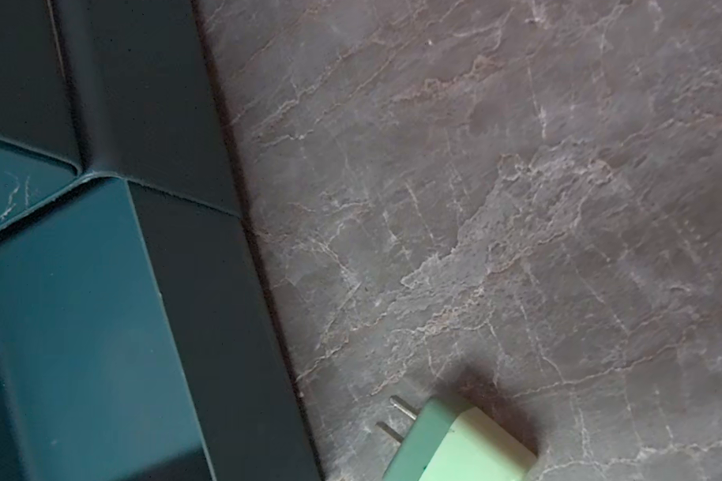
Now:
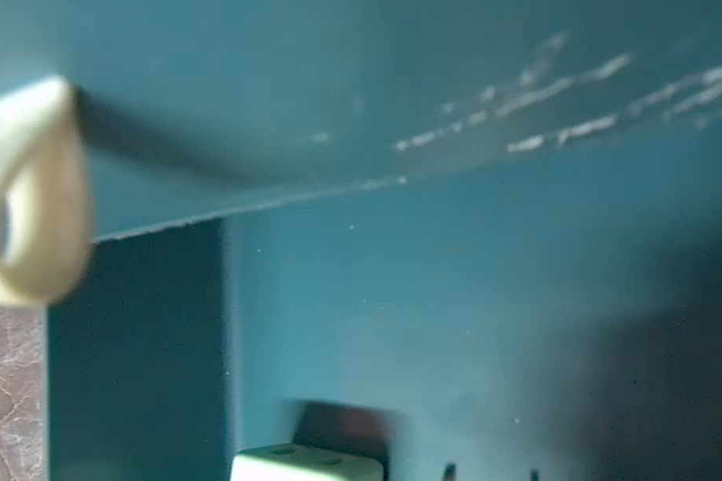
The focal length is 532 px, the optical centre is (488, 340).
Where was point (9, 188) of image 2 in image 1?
out of view
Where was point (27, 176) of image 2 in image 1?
out of view
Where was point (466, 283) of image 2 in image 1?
[120, 289]
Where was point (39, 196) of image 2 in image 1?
out of view
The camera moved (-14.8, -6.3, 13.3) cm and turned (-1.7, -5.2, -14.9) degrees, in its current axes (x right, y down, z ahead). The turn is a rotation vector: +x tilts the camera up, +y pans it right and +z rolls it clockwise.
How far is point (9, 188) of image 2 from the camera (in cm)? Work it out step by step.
Match in image 1: out of view, so can't triangulate
Estimated depth ≈ 5.4 cm
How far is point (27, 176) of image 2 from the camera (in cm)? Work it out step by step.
Match in image 1: out of view, so can't triangulate
Estimated depth ≈ 5.5 cm
